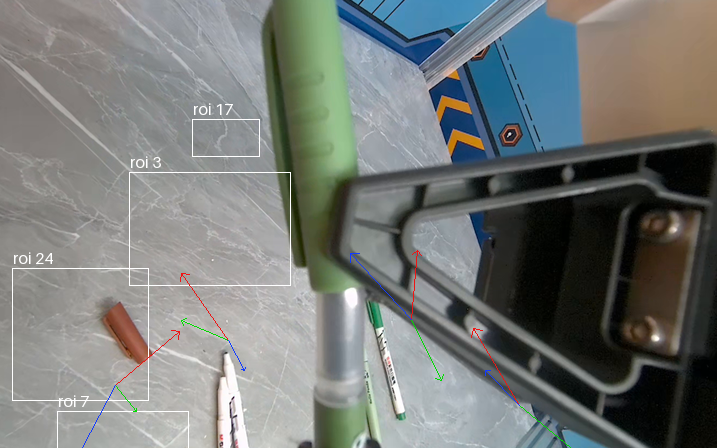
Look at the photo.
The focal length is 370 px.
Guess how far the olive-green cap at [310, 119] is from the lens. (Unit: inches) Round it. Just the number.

3

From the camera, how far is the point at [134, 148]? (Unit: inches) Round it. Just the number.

12

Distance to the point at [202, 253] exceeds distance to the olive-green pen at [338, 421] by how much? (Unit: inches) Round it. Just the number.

9

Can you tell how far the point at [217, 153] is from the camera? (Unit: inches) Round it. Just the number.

14

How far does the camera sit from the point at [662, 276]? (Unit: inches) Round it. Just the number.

3

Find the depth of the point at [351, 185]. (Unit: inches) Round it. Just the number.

3

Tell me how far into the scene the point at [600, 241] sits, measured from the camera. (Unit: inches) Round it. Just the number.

3

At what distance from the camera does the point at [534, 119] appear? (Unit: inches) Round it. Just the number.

30

